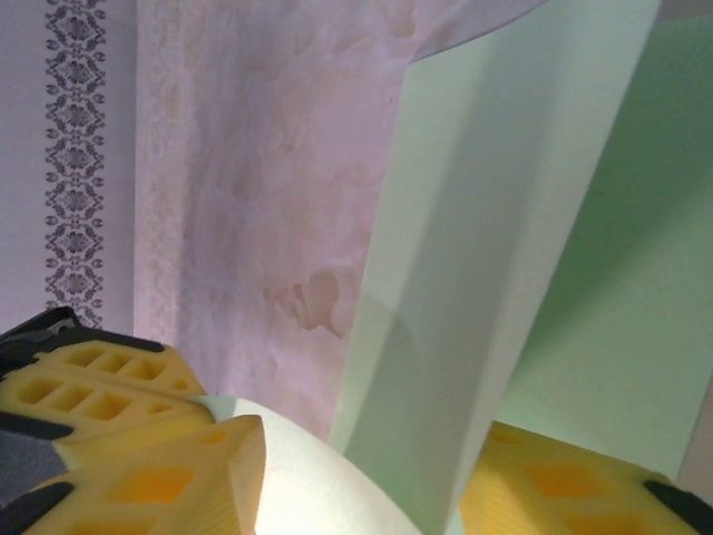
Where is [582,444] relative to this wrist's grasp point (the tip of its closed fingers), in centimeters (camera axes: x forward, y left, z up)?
(0.2, -4.9, -0.2)

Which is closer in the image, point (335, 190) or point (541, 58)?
point (541, 58)

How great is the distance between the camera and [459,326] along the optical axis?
0.382 feet

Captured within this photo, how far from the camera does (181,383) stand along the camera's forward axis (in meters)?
0.144

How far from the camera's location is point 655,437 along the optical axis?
0.083 meters

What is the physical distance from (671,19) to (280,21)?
188 mm

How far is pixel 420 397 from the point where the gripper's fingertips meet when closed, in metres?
0.037

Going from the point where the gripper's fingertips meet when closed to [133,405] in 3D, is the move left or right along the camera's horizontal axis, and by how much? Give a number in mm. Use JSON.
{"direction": "left", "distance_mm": 67}

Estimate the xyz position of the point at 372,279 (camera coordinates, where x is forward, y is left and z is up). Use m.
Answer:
(0.157, -0.006, -0.002)

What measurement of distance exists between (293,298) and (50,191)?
57.3 centimetres

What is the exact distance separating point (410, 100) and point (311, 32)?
0.083 meters

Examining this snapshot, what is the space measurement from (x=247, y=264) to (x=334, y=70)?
0.123 m

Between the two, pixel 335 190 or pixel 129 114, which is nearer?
pixel 335 190

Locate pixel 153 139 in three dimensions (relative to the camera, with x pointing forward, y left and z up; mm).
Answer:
(497, 232, 151)

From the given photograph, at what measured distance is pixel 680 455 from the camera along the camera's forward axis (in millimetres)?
80

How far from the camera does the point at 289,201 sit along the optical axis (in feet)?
0.696

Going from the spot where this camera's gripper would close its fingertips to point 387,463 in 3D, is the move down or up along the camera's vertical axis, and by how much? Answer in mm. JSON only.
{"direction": "down", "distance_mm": 25}

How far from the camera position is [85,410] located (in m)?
0.126

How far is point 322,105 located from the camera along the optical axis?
0.609 feet

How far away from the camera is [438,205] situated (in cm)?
13.0

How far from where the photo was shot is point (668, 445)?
0.268 feet

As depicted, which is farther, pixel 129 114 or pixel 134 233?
pixel 129 114

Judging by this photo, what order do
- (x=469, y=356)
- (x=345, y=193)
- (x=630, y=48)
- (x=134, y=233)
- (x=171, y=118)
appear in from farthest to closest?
(x=134, y=233), (x=171, y=118), (x=345, y=193), (x=469, y=356), (x=630, y=48)

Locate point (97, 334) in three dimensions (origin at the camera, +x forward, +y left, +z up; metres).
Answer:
(0.161, 0.096, -0.023)

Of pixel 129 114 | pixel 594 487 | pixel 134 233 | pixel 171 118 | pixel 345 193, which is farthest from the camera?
pixel 129 114

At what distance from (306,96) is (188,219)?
20.8 centimetres

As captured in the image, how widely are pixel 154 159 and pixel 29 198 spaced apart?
241 mm
